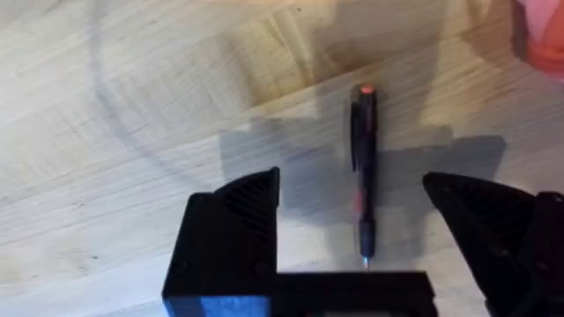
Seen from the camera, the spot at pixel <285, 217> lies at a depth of 23.5 cm.
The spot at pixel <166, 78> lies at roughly 19.8 cm from the camera.
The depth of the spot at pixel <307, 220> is 23.5 cm.
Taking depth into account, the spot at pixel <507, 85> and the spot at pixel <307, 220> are 15.0 cm apart.
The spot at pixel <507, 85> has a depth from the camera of 18.7 cm.
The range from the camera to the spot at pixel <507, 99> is 19.1 cm.
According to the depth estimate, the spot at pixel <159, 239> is 25.0 cm from the camera.
